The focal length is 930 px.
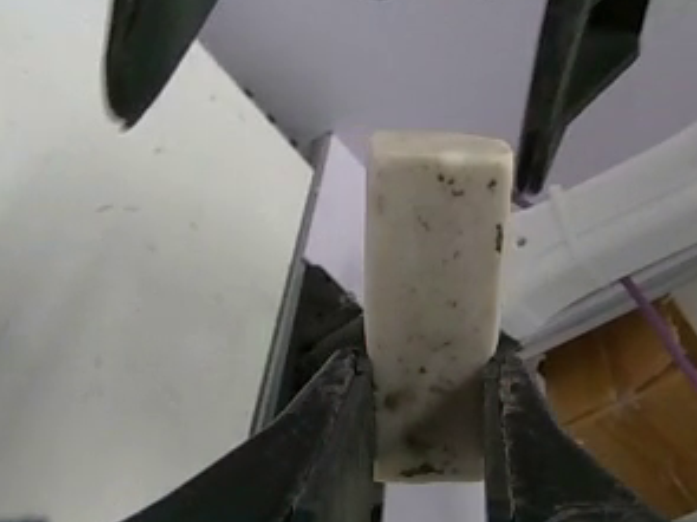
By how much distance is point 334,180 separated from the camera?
32.12 inches

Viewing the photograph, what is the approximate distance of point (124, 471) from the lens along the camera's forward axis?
47.3 centimetres

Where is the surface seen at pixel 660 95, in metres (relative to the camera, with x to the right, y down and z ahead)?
(0.279, -0.148, 0.805)

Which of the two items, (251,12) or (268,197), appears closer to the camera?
(268,197)

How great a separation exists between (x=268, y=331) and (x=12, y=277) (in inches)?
7.67

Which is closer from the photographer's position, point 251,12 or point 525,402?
point 525,402

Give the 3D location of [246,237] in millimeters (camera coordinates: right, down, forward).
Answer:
(-70, -16, 668)

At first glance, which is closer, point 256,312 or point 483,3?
point 256,312

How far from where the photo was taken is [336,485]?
0.11 metres

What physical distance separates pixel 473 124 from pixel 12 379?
516 mm

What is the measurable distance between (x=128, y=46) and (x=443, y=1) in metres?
0.65

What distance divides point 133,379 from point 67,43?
0.751 feet

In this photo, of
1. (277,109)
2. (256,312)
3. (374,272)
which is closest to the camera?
(374,272)

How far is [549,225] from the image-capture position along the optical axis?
537 mm

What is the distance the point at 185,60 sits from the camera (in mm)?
715

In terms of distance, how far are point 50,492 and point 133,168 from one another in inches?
9.06

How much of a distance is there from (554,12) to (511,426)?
85 millimetres

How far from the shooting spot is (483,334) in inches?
5.45

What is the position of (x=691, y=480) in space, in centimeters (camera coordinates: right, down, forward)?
(37.4, 24.1, 97.5)

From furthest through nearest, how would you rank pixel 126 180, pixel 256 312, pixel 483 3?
pixel 483 3 > pixel 256 312 > pixel 126 180

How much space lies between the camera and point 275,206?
721 millimetres

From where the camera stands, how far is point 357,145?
33.99 inches

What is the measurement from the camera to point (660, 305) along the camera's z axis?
1.03 meters
